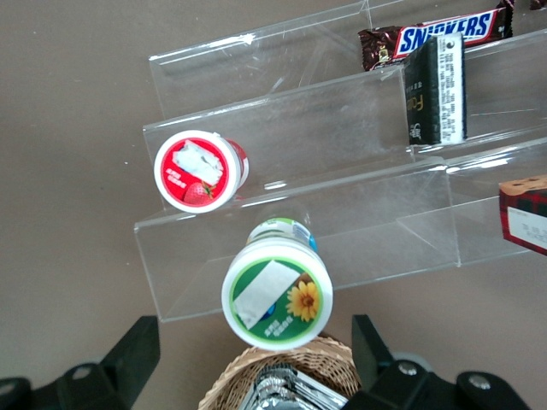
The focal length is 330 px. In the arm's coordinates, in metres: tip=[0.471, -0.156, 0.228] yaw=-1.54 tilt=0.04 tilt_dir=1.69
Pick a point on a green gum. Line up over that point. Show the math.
Green gum: pixel (274, 294)
Going straight down, the gripper lands at: (257, 314)
Error right in the picture ≈ 0.008 m
Error up in the picture ≈ 0.010 m
Picture right, in the arm's axes = (cos(yaw), sin(yaw)) = (cos(-1.54), sin(-1.54)) = (0.031, -1.000)
Picture up, in the arm's axes = (-sin(yaw), cos(yaw)) = (1.000, 0.031)
Move = error right × picture right + error up × picture up = 0.008 × (0.031, -1.000) + 0.010 × (1.000, 0.031) = (0.010, -0.008) m
New position = tip + move = (0.471, -0.156) + (0.010, -0.008) = (0.481, -0.164) m
Distance to move = √(0.010² + (-0.008)²) = 0.013 m
Lined up before the move (within 0.02 m)? 0.013 < 0.02, so yes
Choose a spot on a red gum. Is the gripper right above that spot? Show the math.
Red gum: pixel (195, 169)
Going straight down, the gripper lands at: (257, 314)
Error right in the picture ≈ -0.045 m
Error up in the picture ≈ 0.069 m
Picture right, in the arm's axes = (cos(yaw), sin(yaw)) = (cos(-1.54), sin(-1.54)) = (0.031, -1.000)
Picture up, in the arm's axes = (-sin(yaw), cos(yaw)) = (1.000, 0.031)
Move = error right × picture right + error up × picture up = -0.045 × (0.031, -1.000) + 0.069 × (1.000, 0.031) = (0.068, 0.047) m
New position = tip + move = (0.471, -0.156) + (0.068, 0.047) = (0.539, -0.109) m
Distance to move = √(0.068² + 0.047²) = 0.083 m
Lined up (within 0.02 m)? 0.083 ≥ 0.02, so no
